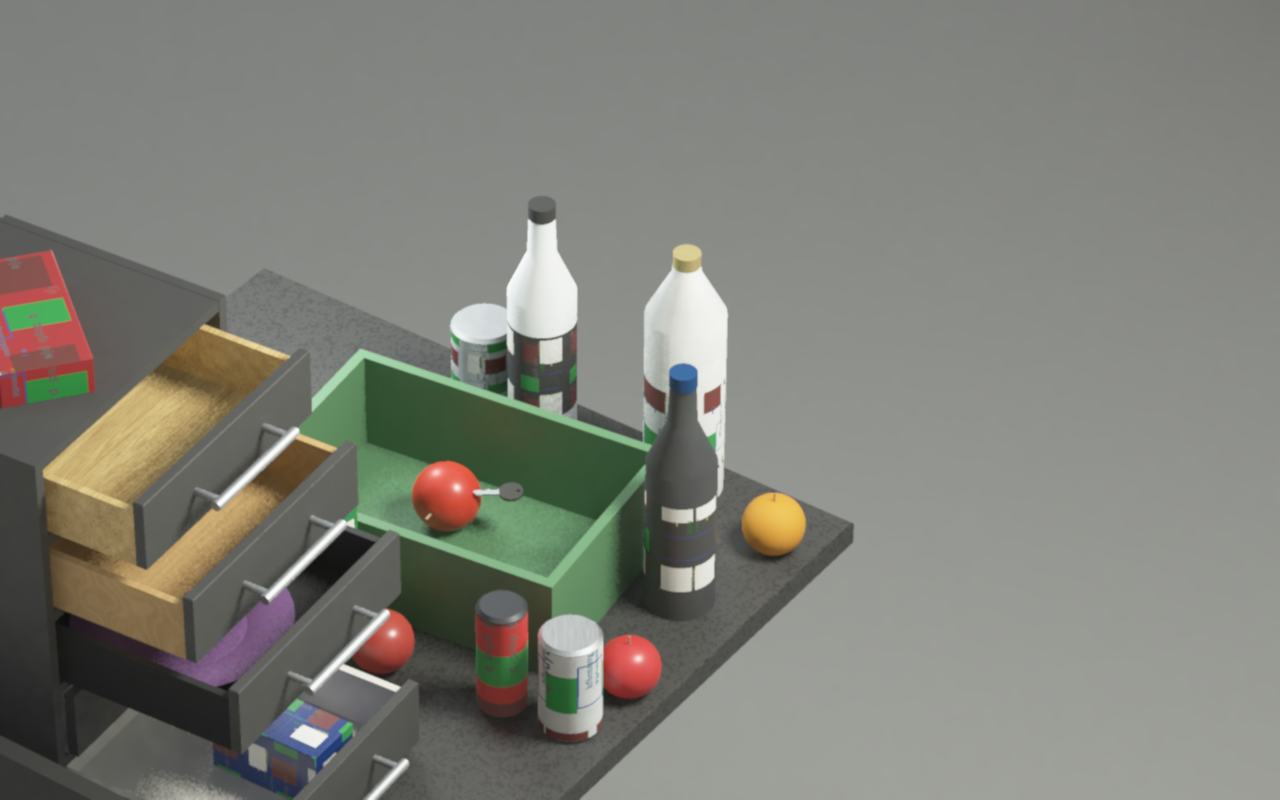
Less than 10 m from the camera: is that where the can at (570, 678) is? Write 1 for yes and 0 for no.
1
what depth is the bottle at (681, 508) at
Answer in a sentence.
In this image, the depth of the bottle at (681, 508) is roughly 5.31 m.
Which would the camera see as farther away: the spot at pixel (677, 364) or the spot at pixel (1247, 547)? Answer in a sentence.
Between the spot at pixel (677, 364) and the spot at pixel (1247, 547), the one lying at greater depth is the spot at pixel (1247, 547).
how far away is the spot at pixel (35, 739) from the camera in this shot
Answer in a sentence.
The spot at pixel (35, 739) appears at a camera distance of 5.05 m.
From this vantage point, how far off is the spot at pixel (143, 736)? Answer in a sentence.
The distance between the lens and the spot at pixel (143, 736) is 5.22 m.
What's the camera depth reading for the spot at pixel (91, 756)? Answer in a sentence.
The spot at pixel (91, 756) has a depth from the camera of 5.19 m.
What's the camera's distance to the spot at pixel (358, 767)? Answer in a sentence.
From the viewpoint of this photo, the spot at pixel (358, 767) is 5.12 m away.
